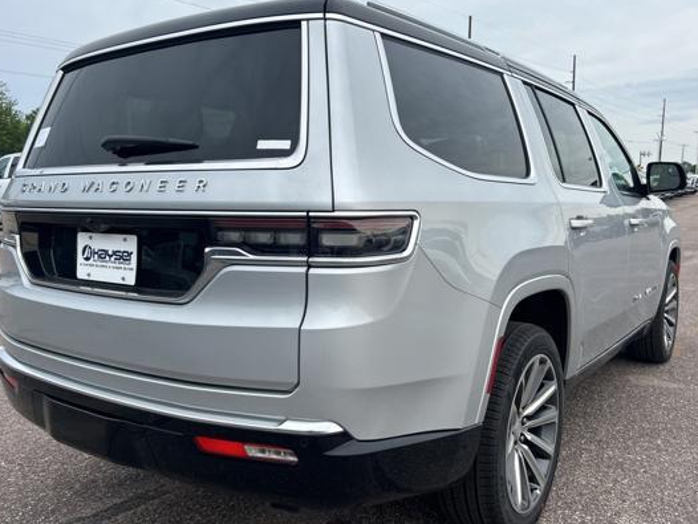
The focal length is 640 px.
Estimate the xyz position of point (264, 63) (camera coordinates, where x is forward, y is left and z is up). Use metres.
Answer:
(2.01, 0.27, 0.63)

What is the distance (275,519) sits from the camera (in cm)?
266

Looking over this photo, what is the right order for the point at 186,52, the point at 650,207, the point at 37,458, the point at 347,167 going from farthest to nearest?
the point at 650,207, the point at 37,458, the point at 186,52, the point at 347,167

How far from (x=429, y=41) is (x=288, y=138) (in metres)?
0.79

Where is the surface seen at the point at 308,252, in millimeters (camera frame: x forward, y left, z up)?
(1757, 111, 26)

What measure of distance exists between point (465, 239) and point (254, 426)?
2.85ft

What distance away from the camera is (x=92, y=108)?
2465 millimetres

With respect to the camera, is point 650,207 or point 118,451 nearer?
point 118,451

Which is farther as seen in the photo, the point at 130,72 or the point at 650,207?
the point at 650,207

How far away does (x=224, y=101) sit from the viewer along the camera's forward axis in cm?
205

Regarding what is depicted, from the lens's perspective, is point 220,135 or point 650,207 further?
point 650,207

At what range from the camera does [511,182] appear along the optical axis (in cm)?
249

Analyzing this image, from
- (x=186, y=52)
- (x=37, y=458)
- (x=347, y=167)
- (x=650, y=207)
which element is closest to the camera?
(x=347, y=167)

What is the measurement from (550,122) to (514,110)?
0.42 meters

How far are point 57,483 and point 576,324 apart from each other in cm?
250

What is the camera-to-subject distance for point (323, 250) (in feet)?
5.74

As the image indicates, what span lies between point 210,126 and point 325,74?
0.42 metres

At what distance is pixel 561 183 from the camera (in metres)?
2.94

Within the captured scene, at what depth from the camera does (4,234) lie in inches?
103

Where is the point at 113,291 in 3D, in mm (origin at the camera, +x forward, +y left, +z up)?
(2089, 770, -95)

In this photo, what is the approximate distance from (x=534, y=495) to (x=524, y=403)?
38 centimetres

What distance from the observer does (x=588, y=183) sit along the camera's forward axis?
10.9 feet

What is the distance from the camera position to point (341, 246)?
68.9 inches
